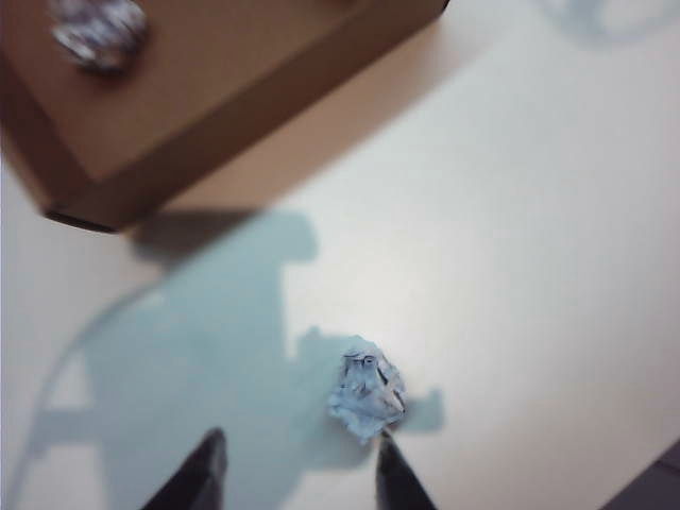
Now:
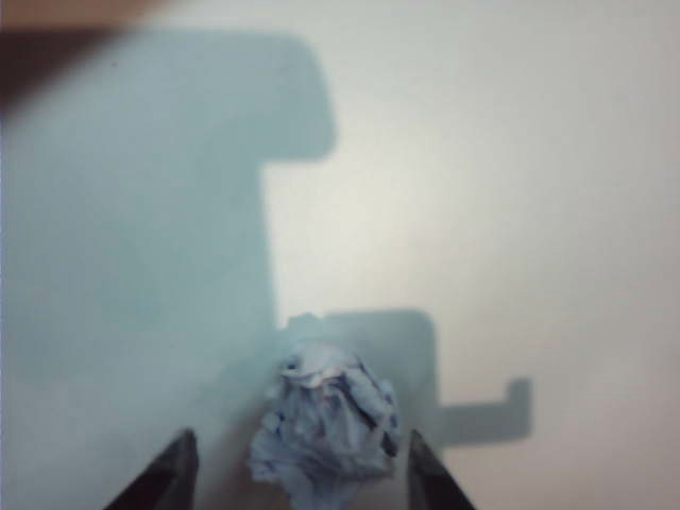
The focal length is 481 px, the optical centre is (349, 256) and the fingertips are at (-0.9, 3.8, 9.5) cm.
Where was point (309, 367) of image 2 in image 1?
[358, 349]
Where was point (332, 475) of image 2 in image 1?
[369, 416]
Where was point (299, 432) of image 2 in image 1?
[353, 389]
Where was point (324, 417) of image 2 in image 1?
[365, 376]
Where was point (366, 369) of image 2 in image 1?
[385, 357]
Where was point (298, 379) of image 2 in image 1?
[352, 356]
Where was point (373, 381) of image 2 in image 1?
[388, 363]
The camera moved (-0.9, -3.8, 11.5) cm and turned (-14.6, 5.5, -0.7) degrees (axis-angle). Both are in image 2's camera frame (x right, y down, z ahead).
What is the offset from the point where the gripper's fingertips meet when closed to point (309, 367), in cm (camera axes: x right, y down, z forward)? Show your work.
Same point in image 1: (358, 349)
Lens distortion: small
Without the rotation = (358, 349) rotated by (14.6, -5.5, 0.7) degrees = (311, 225)
Parallax in y = 225 - 367 = -142 px
Pixels from centre = 225 - 256 = -31 px
Depth = (focal length · move down - pixels from centre · move ahead) / parallax = (481 · (-3.8) - (-31) · 11.5) / (-142) = (-1827.8 - (-356.5)) / (-142) = -1471.3 / (-142) = 10.4 cm
Right of the camera = (x - centre x) · depth / focal length = (309 - 349) · 10.4 / 481 = -0.9 cm
Down from the camera = (y - centre y) · depth / focal length = (367 - 256) · 10.4 / 481 = 2.4 cm
From the fingertips = (right, down, depth) - fingertips = (-0.9, 2.4, 10.4) - (-0.9, 3.8, 9.5) = (0.0, -1.4, 0.9) cm
If I closed now, would that point be between the fingertips? maybe
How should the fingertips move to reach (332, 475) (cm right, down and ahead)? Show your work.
Same point in image 1: (369, 416)
Lens distortion: small
Without the rotation = (369, 416) rotated by (14.6, -5.5, 0.7) degrees = (322, 288)
Parallax in y = 288 - 475 = -187 px
Pixels from centre = 288 - 256 = 32 px
Depth = (focal length · move down - pixels from centre · move ahead) / parallax = (481 · (-3.8) - 32 · 11.5) / (-187) = (-1827.8 - 368) / (-187) = -2195.8 / (-187) = 11.7 cm
Right of the camera = (x - centre x) · depth / focal length = (332 - 349) · 11.7 / 481 = -0.4 cm
Down from the camera = (y - centre y) · depth / focal length = (475 - 256) · 11.7 / 481 = 5.3 cm
From the fingertips = (right, down, depth) - fingertips = (-0.4, 5.3, 11.7) - (-0.9, 3.8, 9.5) = (0.5, 1.5, 2.2) cm
If I closed now, would that point be between the fingertips? no
